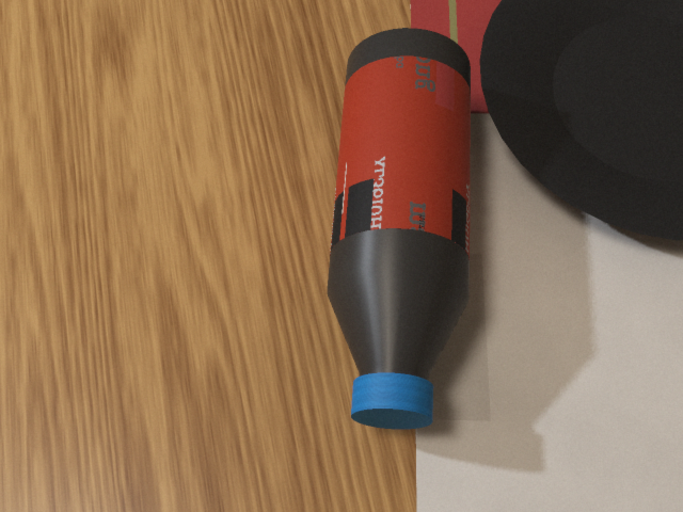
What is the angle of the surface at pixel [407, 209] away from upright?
88 degrees.
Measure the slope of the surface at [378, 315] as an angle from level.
32 degrees.
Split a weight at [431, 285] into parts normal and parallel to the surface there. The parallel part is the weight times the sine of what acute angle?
35 degrees.
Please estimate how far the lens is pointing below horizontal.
65 degrees.
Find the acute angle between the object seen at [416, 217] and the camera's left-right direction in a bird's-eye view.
86 degrees.
